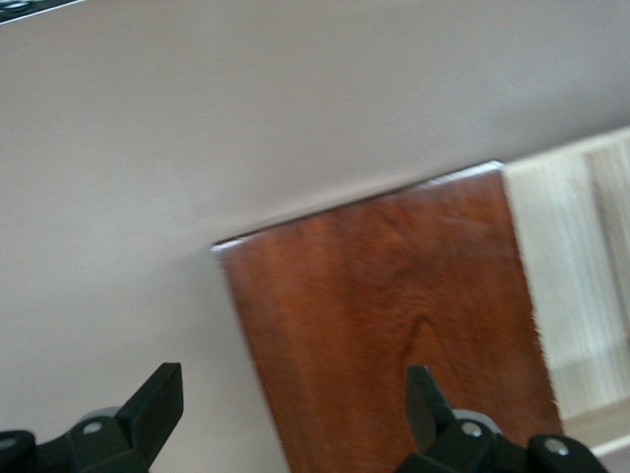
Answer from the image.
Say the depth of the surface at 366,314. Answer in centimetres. It's about 33.9 centimetres away.
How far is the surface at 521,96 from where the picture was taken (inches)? 20.6 inches.
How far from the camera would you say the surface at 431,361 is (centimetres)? Estimated at 34.4 centimetres.
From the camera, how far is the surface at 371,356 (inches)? It's about 13.5 inches away.
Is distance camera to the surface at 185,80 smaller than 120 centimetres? Yes
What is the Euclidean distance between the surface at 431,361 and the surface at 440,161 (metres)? Close to 0.298 metres.
